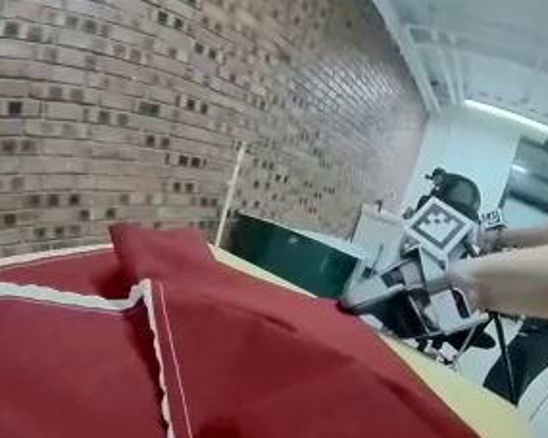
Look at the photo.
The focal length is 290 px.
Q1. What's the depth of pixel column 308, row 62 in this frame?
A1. 185.1 cm

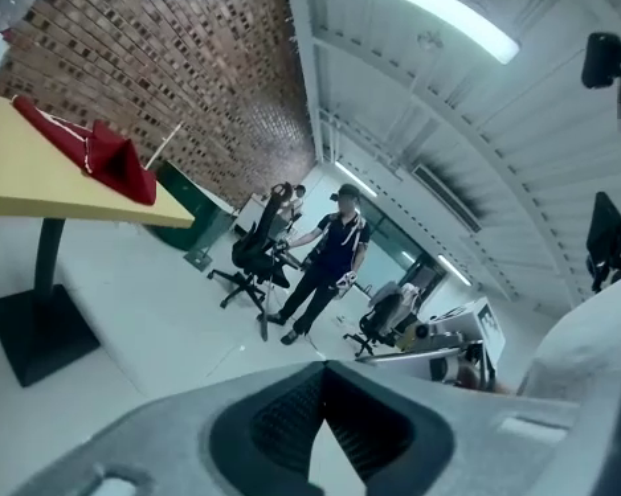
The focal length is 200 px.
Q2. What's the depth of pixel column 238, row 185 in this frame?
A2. 308.6 cm

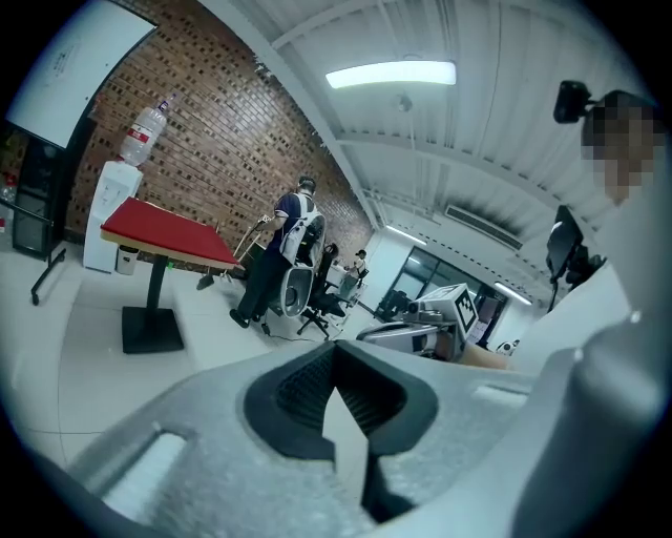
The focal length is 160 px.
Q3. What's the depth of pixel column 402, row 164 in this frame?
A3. 235.7 cm

